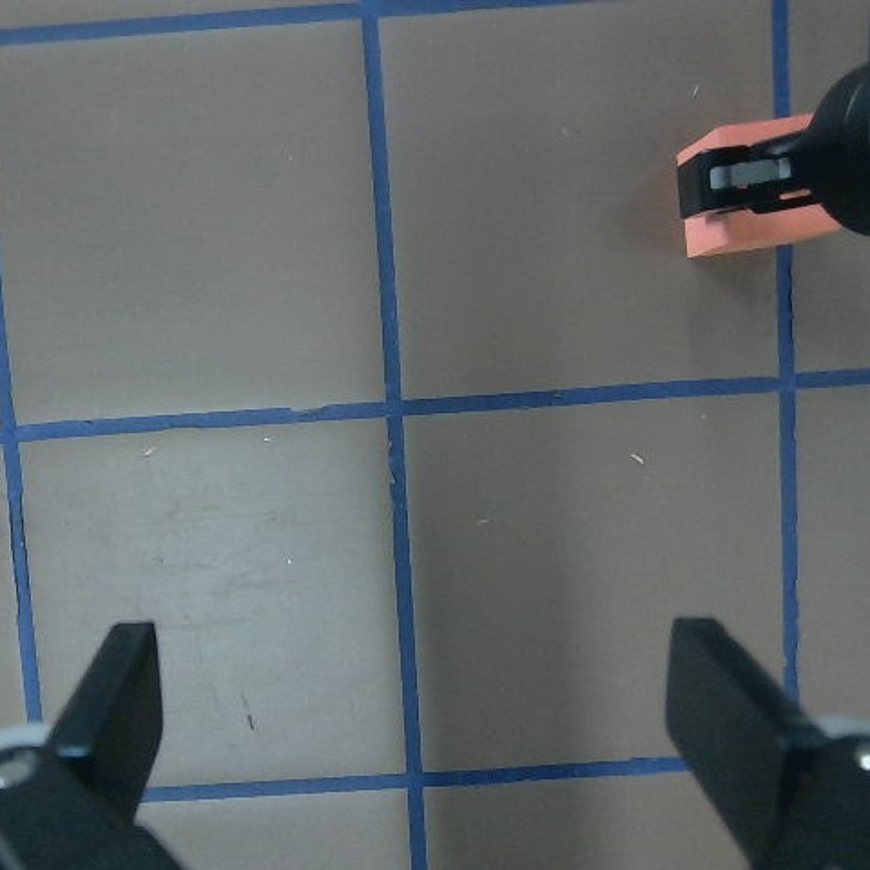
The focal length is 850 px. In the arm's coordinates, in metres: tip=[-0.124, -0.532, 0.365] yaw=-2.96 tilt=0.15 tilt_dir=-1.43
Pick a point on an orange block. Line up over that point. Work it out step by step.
Orange block: pixel (738, 231)
Where the gripper would land: (381, 460)
Offset right in the image ≈ 0.192 m
Offset up in the image ≈ 0.127 m
Image right, in the arm's axes = (cos(yaw), sin(yaw)) = (cos(-2.96), sin(-2.96)) = (-0.984, -0.181)
Image up, in the arm's axes = (-sin(yaw), cos(yaw)) = (0.181, -0.984)
Move = offset right × image right + offset up × image up = 0.192 × (-0.984, -0.181) + 0.127 × (0.181, -0.984) = (-0.166, -0.160) m
Target = tip + move = (-0.124, -0.532) + (-0.166, -0.160) = (-0.290, -0.692) m
Distance to move = √((-0.166)² + (-0.160)²) = 0.231 m
Already lined up (within 0.02 m)? 0.231 ≥ 0.02, so no
